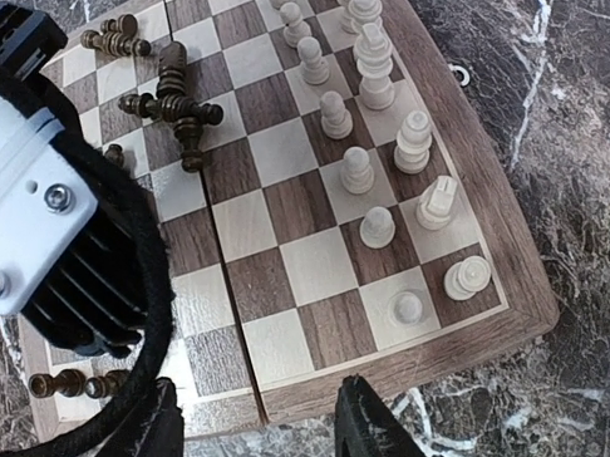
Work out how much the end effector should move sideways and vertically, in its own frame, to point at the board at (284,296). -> To center the board at (284,296) on the tool axis, the gripper moves 0.012 m to the right and 0.046 m down.
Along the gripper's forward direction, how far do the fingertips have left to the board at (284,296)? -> The fingertips would draw even with the board at (284,296) after a forward move of 0.090 m.
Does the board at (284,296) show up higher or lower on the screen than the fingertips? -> The board at (284,296) is higher in the frame.
